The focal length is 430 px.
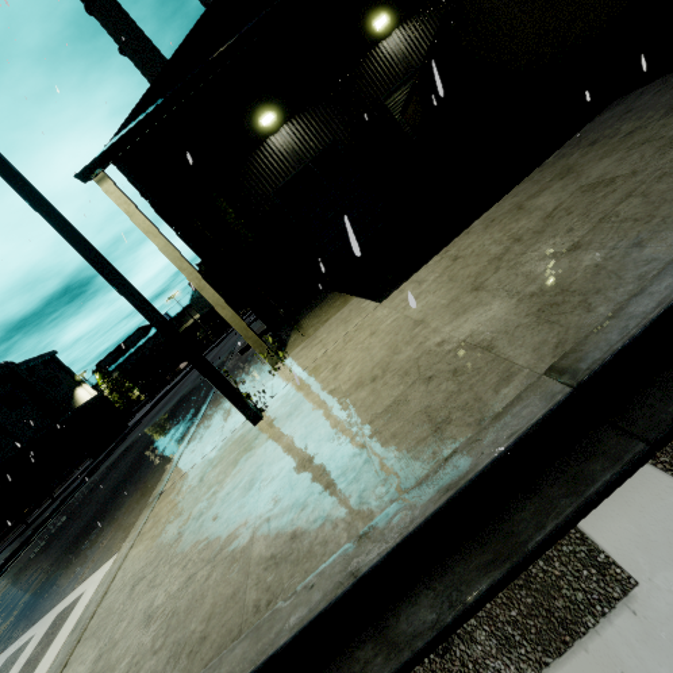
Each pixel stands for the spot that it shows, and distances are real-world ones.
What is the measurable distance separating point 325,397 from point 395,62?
1406cm

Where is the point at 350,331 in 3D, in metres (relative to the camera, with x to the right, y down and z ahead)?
(0.27, -0.07, 7.44)

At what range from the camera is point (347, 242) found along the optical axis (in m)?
15.9

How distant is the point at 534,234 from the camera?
15.7ft

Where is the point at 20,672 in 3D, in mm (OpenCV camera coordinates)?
(-4308, 4626, 6197)

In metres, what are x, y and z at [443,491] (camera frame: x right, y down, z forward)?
(0.61, 0.87, 2.38)

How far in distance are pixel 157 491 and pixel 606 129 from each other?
9461mm

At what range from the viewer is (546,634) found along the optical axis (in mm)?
1690

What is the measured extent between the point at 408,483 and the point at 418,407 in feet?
2.76

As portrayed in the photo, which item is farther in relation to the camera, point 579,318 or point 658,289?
point 579,318

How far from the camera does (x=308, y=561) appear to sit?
2838mm

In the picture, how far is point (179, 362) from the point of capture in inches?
2582

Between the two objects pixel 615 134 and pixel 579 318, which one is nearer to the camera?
pixel 579 318

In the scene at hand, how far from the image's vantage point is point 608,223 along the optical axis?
3.66 metres

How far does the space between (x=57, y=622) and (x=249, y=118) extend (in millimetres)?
14109

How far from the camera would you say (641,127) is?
5145 mm

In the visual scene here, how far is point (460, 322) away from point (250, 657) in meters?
3.19

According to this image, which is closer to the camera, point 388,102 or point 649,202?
point 649,202

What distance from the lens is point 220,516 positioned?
15.4 feet

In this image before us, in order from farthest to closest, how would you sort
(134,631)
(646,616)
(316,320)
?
(316,320)
(134,631)
(646,616)

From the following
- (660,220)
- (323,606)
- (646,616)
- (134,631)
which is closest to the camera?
(646,616)

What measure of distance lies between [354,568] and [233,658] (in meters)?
0.93

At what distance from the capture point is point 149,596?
4.32 meters
